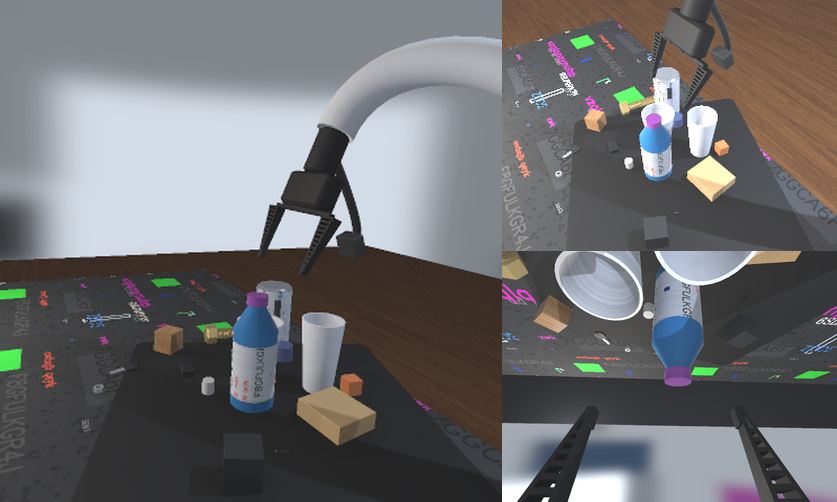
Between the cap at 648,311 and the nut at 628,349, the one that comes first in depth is the cap.
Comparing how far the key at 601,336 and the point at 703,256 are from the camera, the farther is the key at 601,336.
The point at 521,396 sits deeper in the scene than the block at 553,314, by 401 millimeters.
